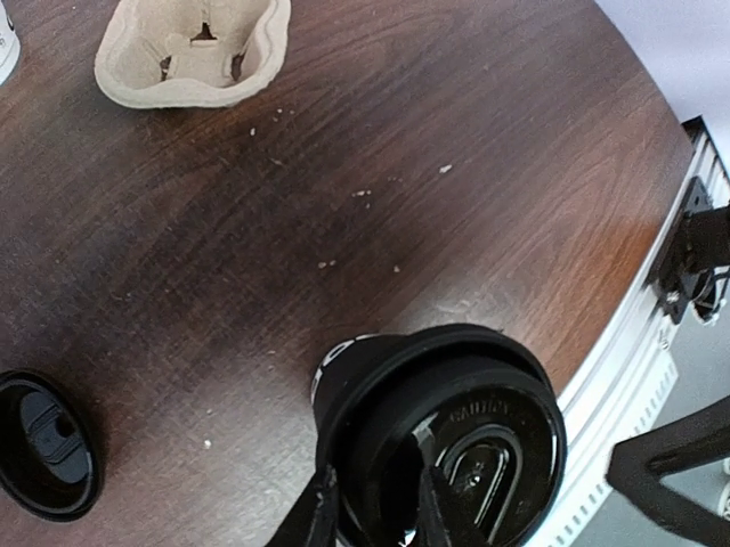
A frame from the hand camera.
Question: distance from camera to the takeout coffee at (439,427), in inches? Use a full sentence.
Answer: The range from the camera to the takeout coffee at (439,427) is 3.6 inches.

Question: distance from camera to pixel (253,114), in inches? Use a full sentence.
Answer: The range from the camera to pixel (253,114) is 8.2 inches.

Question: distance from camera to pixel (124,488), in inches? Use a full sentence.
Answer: The range from the camera to pixel (124,488) is 6.7 inches.

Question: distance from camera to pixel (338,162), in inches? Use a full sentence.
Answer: The range from the camera to pixel (338,162) is 8.7 inches.

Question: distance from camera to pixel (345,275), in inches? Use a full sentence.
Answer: The range from the camera to pixel (345,275) is 8.6 inches.

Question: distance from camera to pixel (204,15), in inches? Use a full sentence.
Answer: The range from the camera to pixel (204,15) is 7.2 inches.

